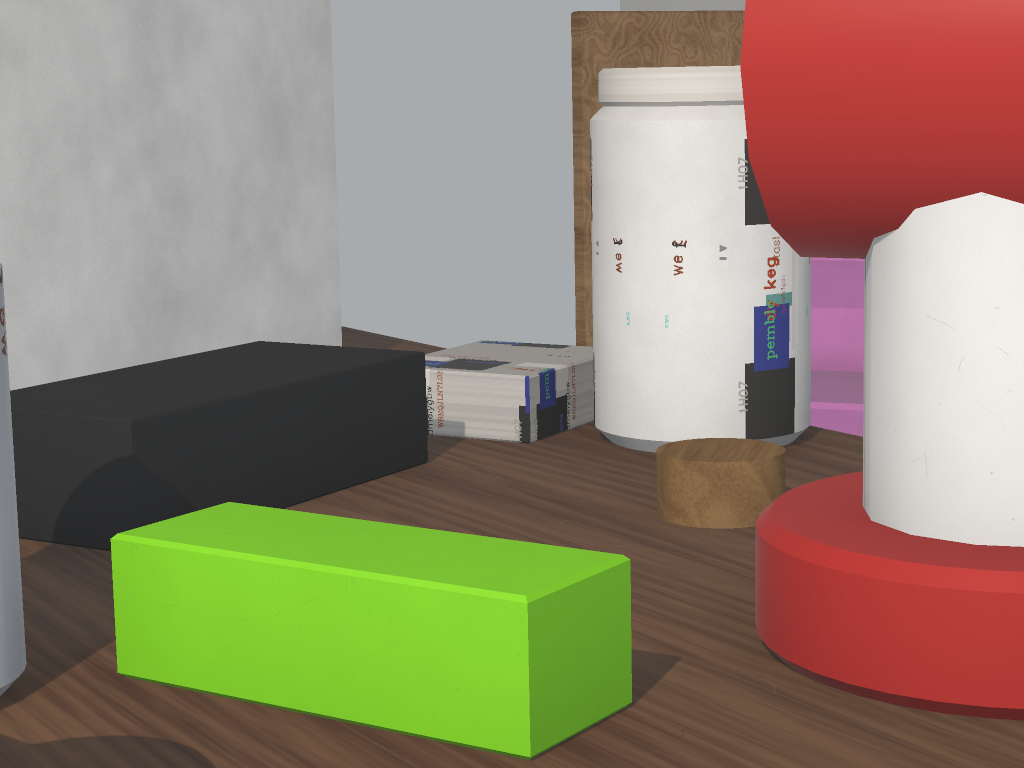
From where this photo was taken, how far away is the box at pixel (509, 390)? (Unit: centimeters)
Estimated at 80.6 centimeters.
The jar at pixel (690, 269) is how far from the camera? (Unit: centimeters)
The jar at pixel (690, 269) sits about 75.8 centimeters away.
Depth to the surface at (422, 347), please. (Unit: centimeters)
Maybe 109.3 centimeters.
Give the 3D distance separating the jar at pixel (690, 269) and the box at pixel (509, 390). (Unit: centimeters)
Somewhere around 9.6 centimeters.
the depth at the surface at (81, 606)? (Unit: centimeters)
About 57.1 centimeters from the camera.
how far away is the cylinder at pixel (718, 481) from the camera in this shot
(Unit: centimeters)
64.8 centimeters or so.
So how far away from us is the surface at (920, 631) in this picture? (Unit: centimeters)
About 45.8 centimeters from the camera.
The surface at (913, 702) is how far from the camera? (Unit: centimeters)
It's 46.3 centimeters away.
